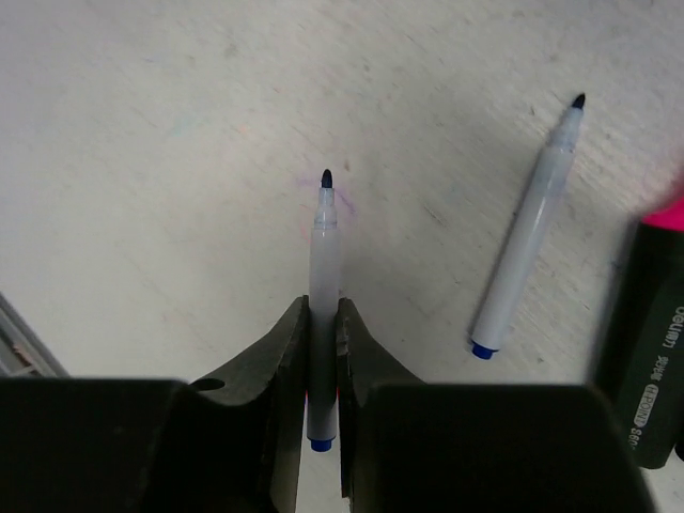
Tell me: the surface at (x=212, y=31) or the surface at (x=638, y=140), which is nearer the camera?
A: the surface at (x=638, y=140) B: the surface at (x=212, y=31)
A
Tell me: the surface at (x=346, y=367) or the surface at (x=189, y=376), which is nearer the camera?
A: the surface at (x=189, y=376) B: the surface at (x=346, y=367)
B
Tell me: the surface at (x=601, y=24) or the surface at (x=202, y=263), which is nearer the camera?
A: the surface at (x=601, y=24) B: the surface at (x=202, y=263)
A
